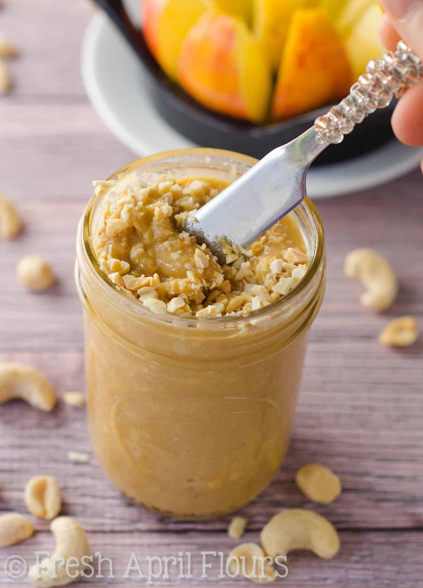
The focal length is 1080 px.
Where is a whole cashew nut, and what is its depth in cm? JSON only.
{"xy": [299, 534], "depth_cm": 35.1}
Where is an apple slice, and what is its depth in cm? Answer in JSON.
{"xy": [311, 65], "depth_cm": 43.4}
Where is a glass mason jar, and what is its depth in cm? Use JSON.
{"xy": [193, 372], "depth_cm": 30.9}
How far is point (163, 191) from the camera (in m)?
0.33
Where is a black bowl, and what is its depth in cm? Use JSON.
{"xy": [248, 132], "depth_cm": 44.6}
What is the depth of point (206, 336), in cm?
30.0
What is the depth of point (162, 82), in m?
0.46
